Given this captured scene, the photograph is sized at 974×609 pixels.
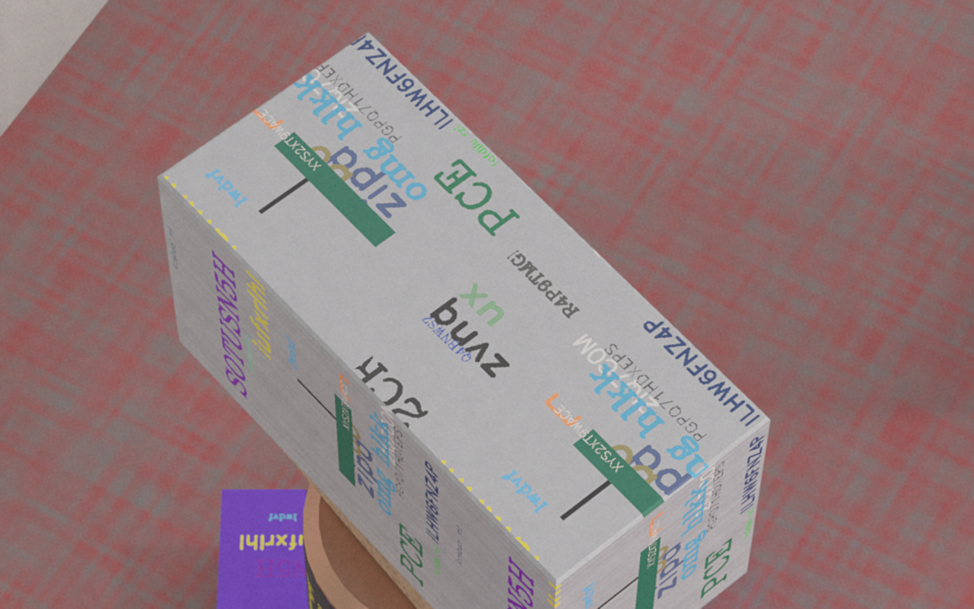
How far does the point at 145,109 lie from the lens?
117.3cm

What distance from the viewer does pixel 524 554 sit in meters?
0.732

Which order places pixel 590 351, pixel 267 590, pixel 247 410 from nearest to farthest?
pixel 590 351, pixel 247 410, pixel 267 590

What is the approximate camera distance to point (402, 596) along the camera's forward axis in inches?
32.82

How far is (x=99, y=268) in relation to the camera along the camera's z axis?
3.738ft

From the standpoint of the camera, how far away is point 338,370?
0.759m

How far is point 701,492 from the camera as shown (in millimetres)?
751

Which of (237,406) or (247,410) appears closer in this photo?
(247,410)

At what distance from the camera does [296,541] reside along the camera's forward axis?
3.447ft

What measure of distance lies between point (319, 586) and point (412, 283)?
0.350ft

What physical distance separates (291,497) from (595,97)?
0.200 m

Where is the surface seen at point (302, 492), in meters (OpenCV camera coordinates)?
(-0.056, 0.057, 1.059)

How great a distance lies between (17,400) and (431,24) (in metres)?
0.199

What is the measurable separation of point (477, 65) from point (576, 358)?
438 millimetres

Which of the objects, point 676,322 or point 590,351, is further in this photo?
point 676,322

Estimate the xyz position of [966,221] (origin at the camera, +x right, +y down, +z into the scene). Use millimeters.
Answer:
(159, -27, 1151)

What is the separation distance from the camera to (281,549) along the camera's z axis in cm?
104.9

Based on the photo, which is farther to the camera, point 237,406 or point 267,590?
point 237,406

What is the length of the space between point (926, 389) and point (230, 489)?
229 mm

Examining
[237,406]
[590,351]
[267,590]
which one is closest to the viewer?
[590,351]

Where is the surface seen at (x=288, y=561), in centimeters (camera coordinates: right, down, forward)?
(-6.0, 7.7, 104.7)

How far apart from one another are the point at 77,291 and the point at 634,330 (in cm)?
41.0

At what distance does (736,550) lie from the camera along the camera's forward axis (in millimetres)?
795
